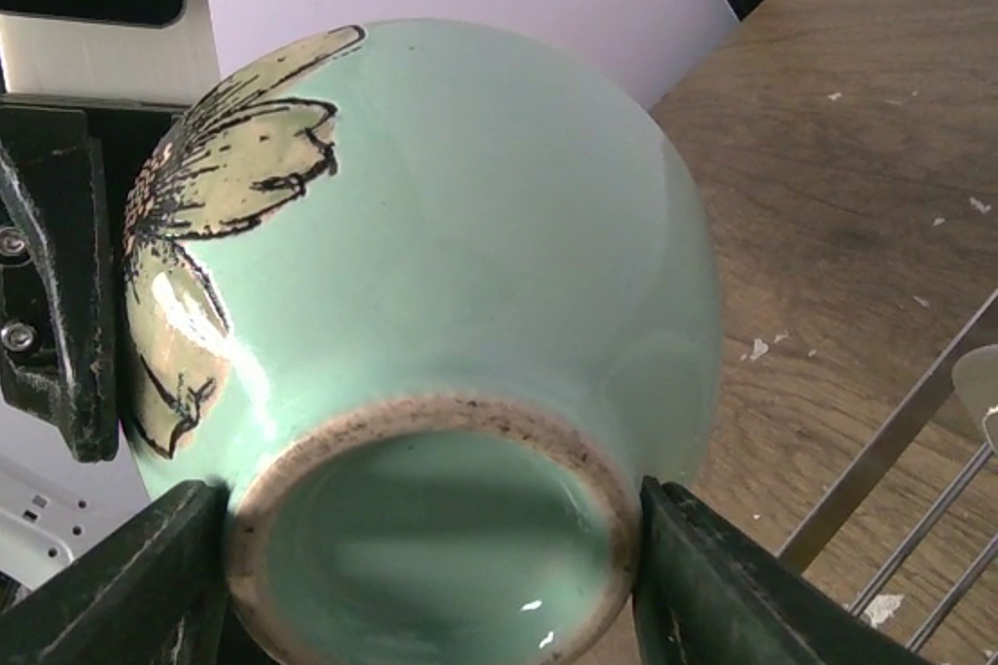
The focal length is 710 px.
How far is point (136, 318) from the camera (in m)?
0.11
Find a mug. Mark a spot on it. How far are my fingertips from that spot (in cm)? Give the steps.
Where the fingertips would meet: pixel (429, 524), depth ≈ 9.5 cm
Mug: pixel (424, 310), depth ≈ 8.9 cm
Forward = object depth - fingertip depth = 8.9 - 9.5 = -0.6 cm
Right of the fingertips ≈ -0.1 cm
Down from the fingertips ≈ -2.9 cm
Distance = √(forward² + right² + down²) = √((-0.6)² + (-0.1)² + (-2.9)²) = 3.0 cm
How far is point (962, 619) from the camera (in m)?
0.27
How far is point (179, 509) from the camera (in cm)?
8.4
